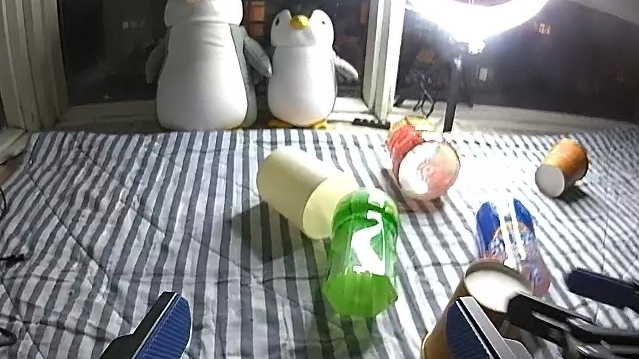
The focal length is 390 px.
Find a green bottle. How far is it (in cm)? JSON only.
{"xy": [364, 226], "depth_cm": 35.3}
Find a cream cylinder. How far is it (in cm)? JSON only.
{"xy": [300, 185], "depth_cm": 40.1}
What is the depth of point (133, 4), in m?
0.657
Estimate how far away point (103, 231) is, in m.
0.407
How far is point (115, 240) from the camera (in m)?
0.396
